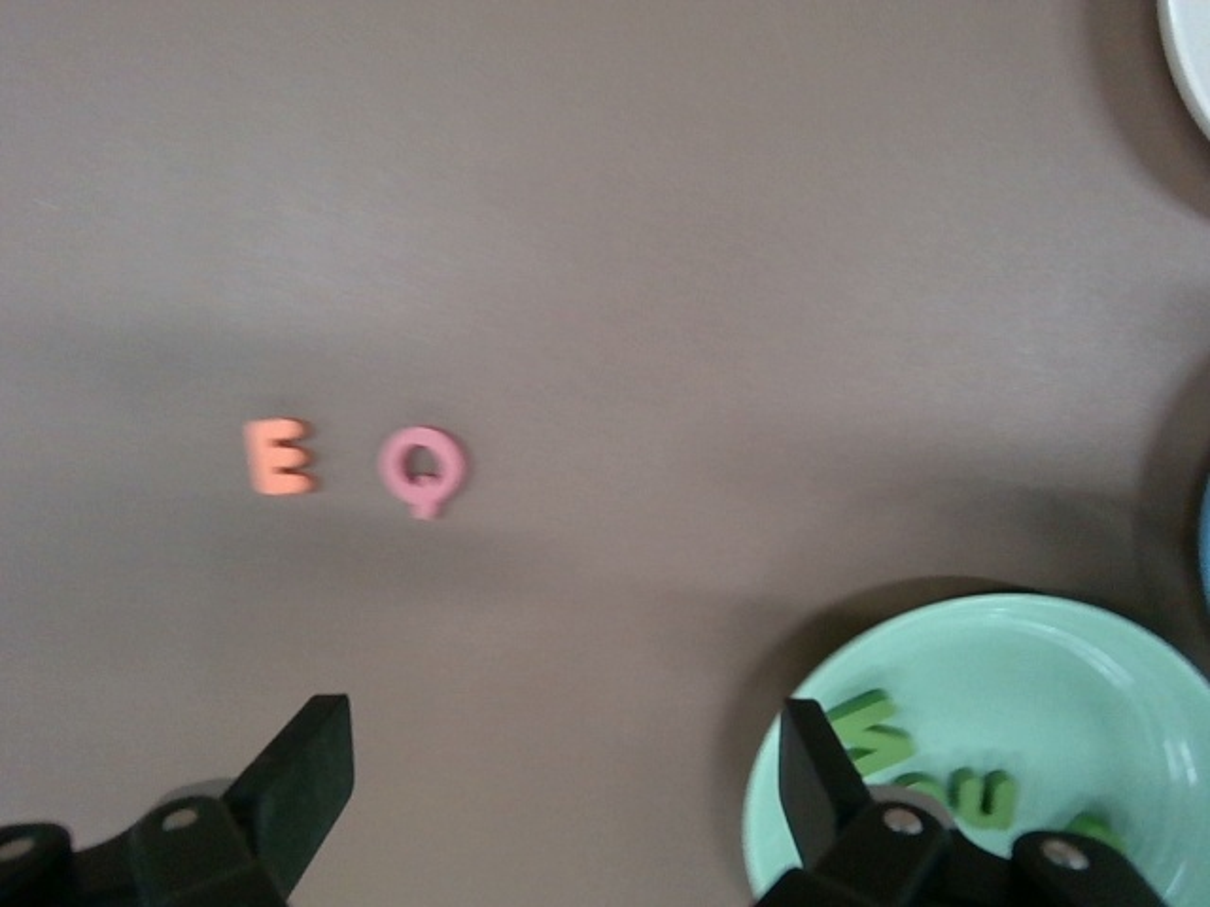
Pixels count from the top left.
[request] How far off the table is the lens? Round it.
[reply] It's 31 centimetres up.
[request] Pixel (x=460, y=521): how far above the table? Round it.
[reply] It's 0 centimetres up.
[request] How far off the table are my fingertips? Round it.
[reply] The tips are 15 centimetres up.
